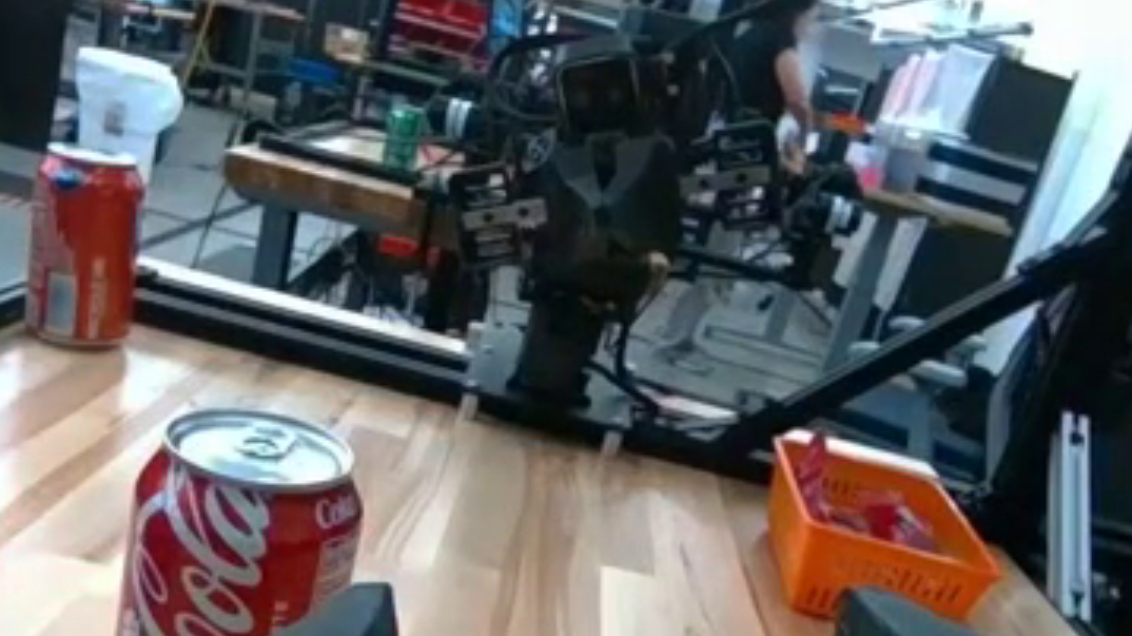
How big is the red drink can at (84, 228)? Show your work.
Real size ~ 12.2 cm
Edges: (73, 344), (93, 152)
Apparent size = sqrt((93 - 73)**2 + (344 - 152)**2) = 193 px
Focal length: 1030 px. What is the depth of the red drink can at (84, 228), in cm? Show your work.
Depth = focal length * real size / apparent size = 1030 * 12.2 / 193 = 65.1 cm
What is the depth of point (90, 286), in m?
0.653
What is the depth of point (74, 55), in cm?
517.2
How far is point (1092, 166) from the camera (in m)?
3.979
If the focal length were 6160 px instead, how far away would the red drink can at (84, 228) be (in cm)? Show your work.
Depth = focal length * real size / apparent size = 6160 * 12.2 / 193 = 389.4 cm
